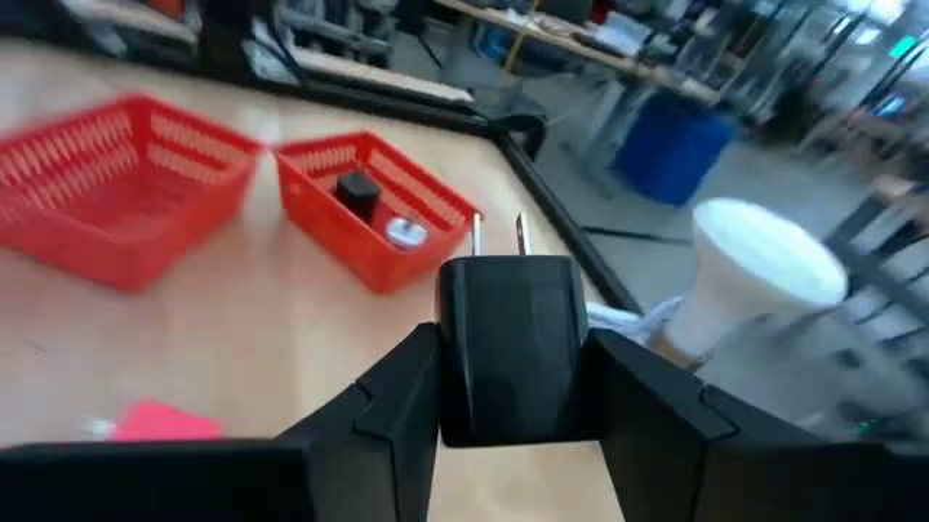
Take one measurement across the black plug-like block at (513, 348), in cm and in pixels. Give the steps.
Real size ≈ 3.7 cm
Edges: (508, 255), (519, 444)
Size in the image = √((519 − 508)² + (444 − 255)²) = 189 px
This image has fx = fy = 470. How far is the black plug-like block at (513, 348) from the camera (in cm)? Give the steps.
Distance = focal length × real size ÷ size in the image = 470 × 3.7 ÷ 189 = 9.2 cm
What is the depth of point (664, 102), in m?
2.942
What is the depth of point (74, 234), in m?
0.255
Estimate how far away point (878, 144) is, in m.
4.231
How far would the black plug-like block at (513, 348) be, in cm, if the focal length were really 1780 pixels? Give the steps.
Distance = focal length × real size ÷ size in the image = 1780 × 3.7 ÷ 189 = 34.8 cm
